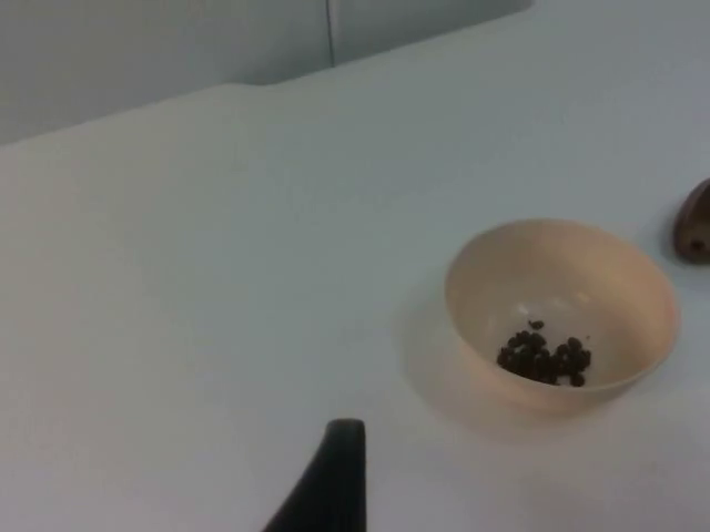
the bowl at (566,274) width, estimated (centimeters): 14
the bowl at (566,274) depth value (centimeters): 50
